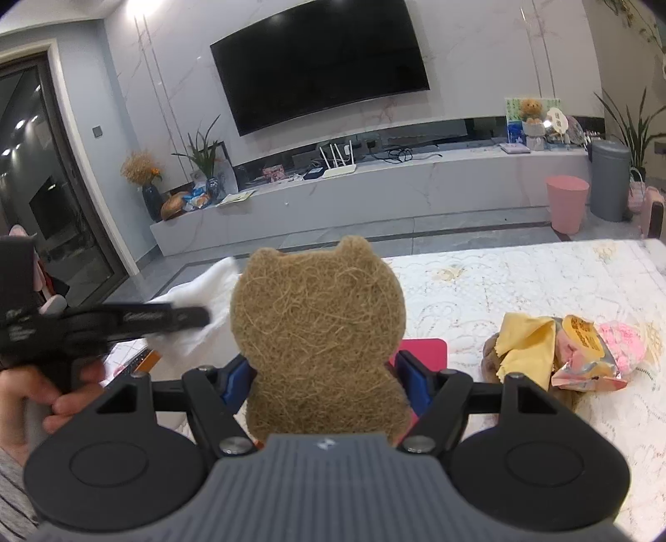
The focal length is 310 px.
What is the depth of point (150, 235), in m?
2.41
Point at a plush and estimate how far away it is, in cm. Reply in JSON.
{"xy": [317, 320], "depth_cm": 10.5}
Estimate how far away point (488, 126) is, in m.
1.50
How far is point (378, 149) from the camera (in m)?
1.75
